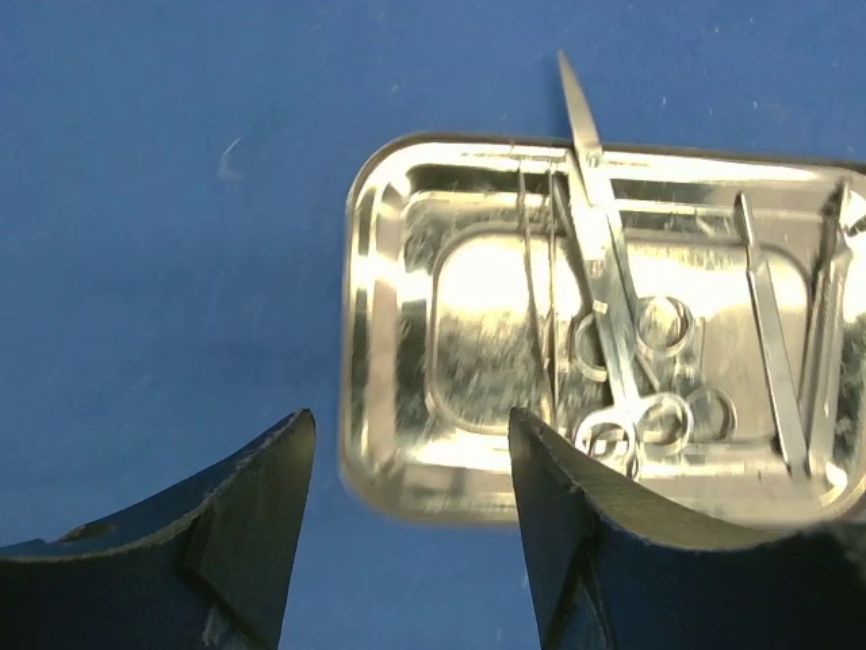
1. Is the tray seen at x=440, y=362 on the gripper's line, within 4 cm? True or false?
False.
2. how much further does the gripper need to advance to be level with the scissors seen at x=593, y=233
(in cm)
10.5
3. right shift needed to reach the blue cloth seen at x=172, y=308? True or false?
False.
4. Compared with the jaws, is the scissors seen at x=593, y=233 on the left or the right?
right
